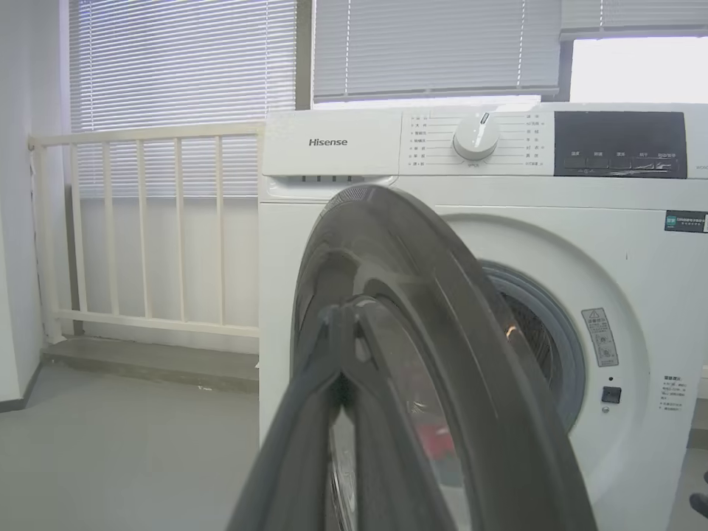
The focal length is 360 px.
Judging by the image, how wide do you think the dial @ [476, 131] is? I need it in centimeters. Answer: 5.7 cm wide.
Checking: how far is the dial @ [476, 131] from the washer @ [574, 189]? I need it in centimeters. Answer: Just about 13.9 cm.
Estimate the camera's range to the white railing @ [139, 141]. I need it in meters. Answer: Approximately 1.494 m.
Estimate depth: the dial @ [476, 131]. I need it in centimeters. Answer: It's about 45.0 cm away.
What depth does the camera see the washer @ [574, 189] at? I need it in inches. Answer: Close to 17.2 in.
